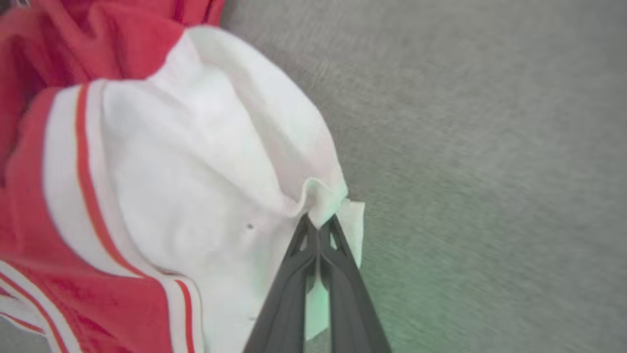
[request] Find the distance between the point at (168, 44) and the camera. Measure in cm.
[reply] Around 11.8 centimetres.
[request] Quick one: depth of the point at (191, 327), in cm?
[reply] That's 11.2 centimetres.
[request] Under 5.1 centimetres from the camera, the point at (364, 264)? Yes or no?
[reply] no
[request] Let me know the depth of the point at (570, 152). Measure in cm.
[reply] Around 11.8 centimetres.
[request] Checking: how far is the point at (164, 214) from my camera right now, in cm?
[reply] It's about 11.6 centimetres away.
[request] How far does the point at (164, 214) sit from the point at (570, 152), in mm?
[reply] The distance is about 206 millimetres.
